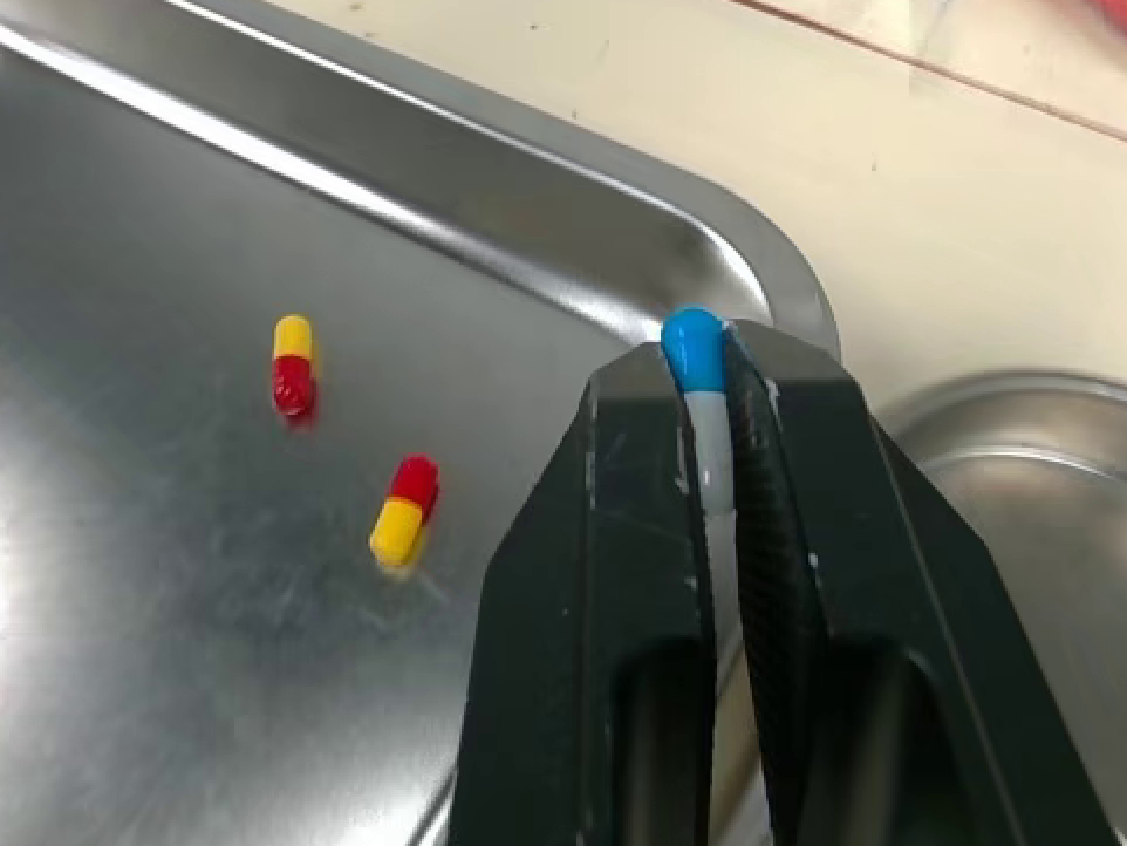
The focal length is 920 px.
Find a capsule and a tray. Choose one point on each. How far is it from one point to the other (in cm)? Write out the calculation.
Capsule: at (404, 519), depth: about 16.1 cm
Tray: at (144, 652), depth: about 15.0 cm
Difference in the image plane: about 4.5 cm
Depth difference = 16.1 - 15.0 = 1.1 cm
Straight-line distance = sqrt(difference in the image plane^2 + depth difference^2) = sqrt(4.5^2 + 1.1^2) = 4.6 cm
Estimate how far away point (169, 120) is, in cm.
23.0
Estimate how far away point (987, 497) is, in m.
0.166
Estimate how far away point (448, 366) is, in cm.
18.7
